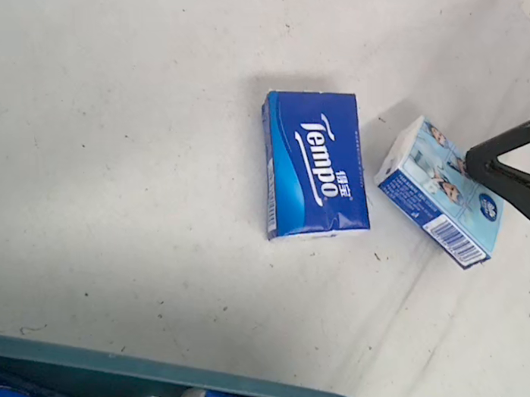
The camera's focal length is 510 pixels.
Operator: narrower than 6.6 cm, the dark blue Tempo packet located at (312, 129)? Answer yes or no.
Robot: yes
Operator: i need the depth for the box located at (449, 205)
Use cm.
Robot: 28.4 cm
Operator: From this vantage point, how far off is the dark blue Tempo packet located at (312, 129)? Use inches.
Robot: 10.5 in
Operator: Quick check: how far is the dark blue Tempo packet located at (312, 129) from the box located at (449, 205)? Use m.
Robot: 0.086 m
